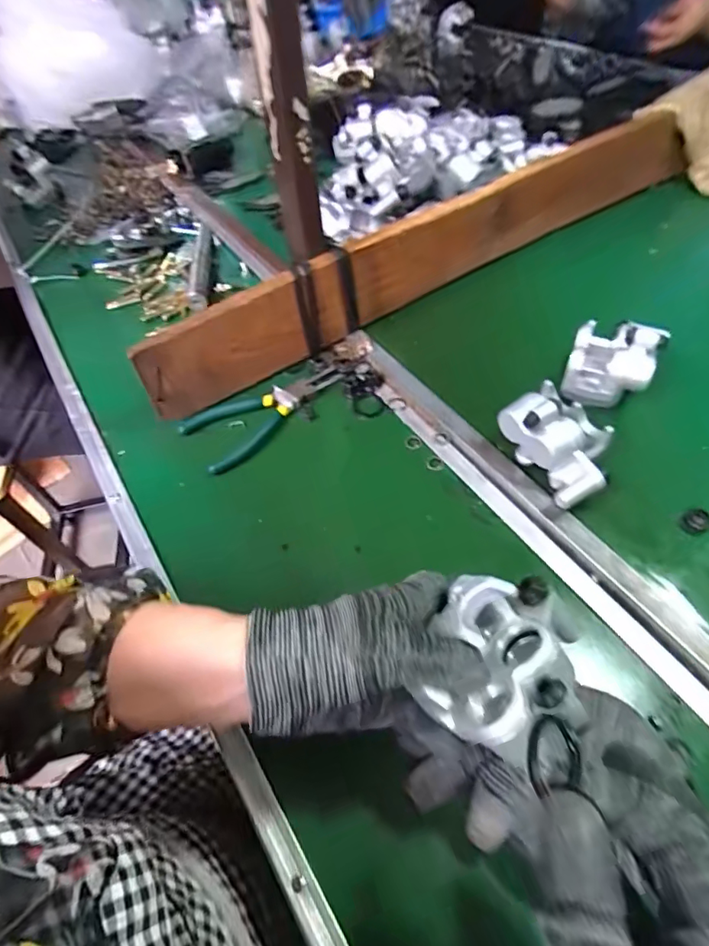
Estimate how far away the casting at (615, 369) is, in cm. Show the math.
Endpoints: (560, 393), (669, 333)
Real size ≈ 11.5 cm
Size in the image = √((669 − 560)² + (393 − 333)²) = 124 px
Focal length ≈ 510 px
Distance = focal length × real size ÷ size in the image = 510 × 11.5 ÷ 124 = 47.3 cm
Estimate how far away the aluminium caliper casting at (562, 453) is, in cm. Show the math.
Endpoints: (521, 396), (602, 489)
Real size ≈ 10.1 cm
Size in the image = √((602 − 521)² + (489 − 396)²) = 123 px
Distance = focal length × real size ÷ size in the image = 510 × 10.1 ÷ 123 = 41.9 cm
